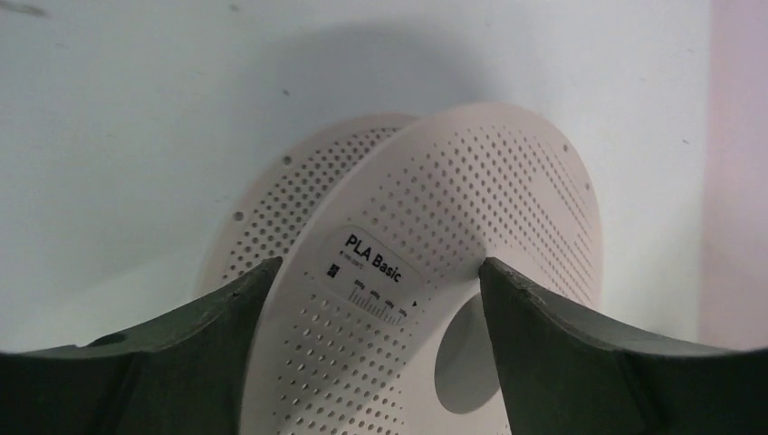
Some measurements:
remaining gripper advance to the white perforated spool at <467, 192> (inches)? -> The white perforated spool at <467, 192> lies ahead of the gripper tips, along the gripper axis, by 0.3 in.
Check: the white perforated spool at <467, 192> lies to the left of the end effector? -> nope
